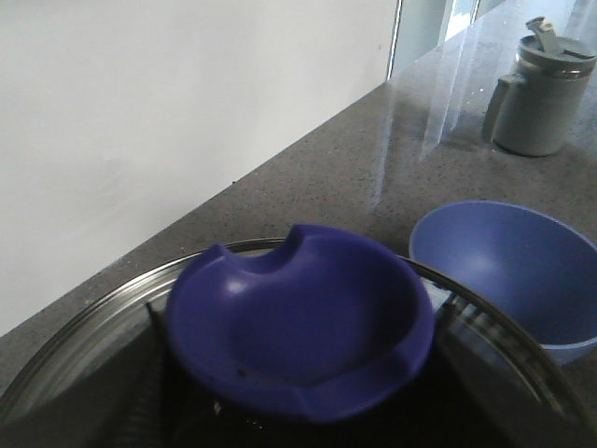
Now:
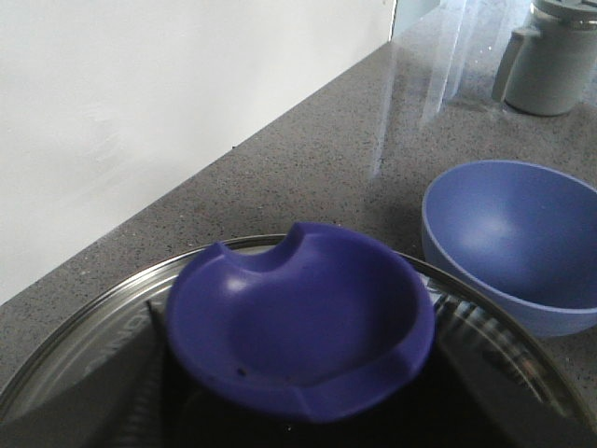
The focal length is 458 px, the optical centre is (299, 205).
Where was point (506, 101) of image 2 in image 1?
[495, 142]
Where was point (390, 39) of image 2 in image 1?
[386, 80]
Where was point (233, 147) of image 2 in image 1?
[233, 183]
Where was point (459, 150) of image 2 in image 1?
[449, 188]
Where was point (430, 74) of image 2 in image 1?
[424, 114]
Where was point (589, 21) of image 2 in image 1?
[571, 71]
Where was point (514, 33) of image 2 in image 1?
[500, 80]
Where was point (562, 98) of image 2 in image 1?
[548, 140]
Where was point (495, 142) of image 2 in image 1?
[485, 181]
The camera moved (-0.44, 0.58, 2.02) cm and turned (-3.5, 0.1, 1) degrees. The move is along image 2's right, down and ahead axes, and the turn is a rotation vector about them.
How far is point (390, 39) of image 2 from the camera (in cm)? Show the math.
Same point in image 1: (386, 80)
Lens distortion: small
Without the rotation = (386, 80) rotated by (3.5, -0.1, -1) degrees = (384, 48)
Disparity in y = 48 - 39 = 9 px, too small to triangulate
Depth by eye: about 72.6 cm
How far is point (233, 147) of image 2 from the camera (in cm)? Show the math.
Same point in image 1: (233, 183)
Lens distortion: small
Without the rotation = (233, 183) rotated by (3.5, -0.1, -1) degrees = (231, 156)
Disparity in y = 156 - 147 = 9 px, too small to triangulate
Depth by eye: about 50.0 cm
